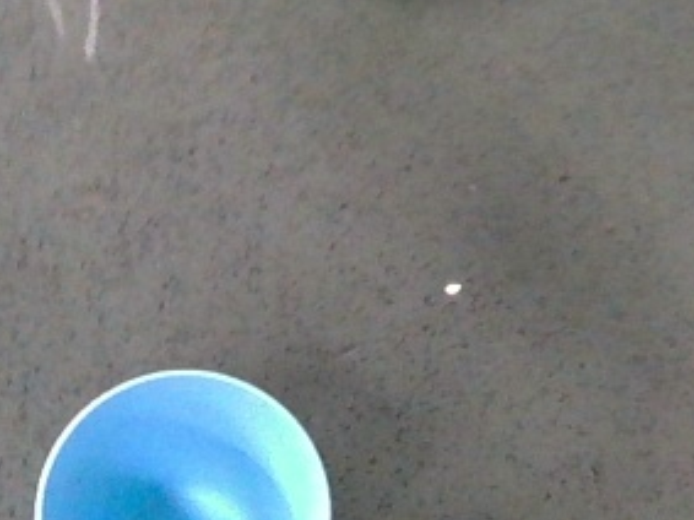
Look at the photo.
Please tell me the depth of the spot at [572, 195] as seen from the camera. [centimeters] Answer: Maybe 44.7 cm.
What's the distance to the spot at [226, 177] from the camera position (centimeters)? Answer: 42.1 cm or so.
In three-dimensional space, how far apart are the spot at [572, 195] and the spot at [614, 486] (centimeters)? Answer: About 13.6 cm.
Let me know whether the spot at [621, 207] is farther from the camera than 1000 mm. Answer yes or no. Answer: No.
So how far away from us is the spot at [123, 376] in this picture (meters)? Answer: I'd estimate 0.368 m.
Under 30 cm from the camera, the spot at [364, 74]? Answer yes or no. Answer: No.
